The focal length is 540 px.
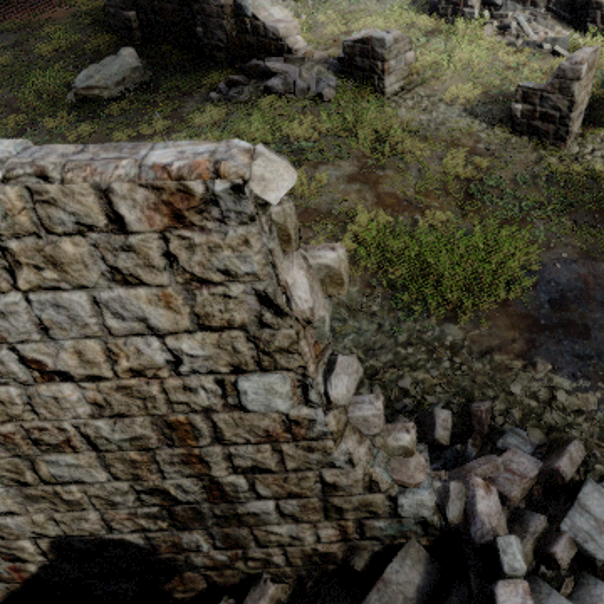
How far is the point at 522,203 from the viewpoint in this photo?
385 inches

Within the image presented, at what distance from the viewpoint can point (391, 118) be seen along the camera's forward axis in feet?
37.9

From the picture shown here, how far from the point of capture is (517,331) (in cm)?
794

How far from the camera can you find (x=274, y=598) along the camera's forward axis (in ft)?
19.5

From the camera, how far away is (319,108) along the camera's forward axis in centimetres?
1206

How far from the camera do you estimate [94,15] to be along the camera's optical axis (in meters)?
20.1

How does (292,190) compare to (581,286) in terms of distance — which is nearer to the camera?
(581,286)

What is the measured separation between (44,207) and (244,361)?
160 cm

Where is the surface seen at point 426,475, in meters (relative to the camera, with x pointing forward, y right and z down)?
(5.16, 1.20, 1.59)

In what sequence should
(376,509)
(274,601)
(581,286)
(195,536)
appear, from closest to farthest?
1. (376,509)
2. (195,536)
3. (274,601)
4. (581,286)

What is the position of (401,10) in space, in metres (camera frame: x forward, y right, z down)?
(16.05, 3.20, -9.45)

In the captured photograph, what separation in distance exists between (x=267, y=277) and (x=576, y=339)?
238 inches

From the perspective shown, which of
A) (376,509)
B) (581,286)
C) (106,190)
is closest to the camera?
(106,190)

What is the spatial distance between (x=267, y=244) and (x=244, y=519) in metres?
3.12

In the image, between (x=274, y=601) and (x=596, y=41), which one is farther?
(x=596, y=41)

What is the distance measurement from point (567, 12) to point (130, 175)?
15202 mm

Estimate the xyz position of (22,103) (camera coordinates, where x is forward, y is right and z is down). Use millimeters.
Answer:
(15753, -7728, -5681)

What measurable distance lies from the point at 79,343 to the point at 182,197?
1429 mm

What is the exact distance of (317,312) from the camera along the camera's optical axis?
3782 millimetres

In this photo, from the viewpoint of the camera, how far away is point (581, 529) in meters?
5.36

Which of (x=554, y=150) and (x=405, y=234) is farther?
(x=554, y=150)

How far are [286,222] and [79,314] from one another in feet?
4.78

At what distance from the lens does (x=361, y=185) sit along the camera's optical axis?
10.2 m
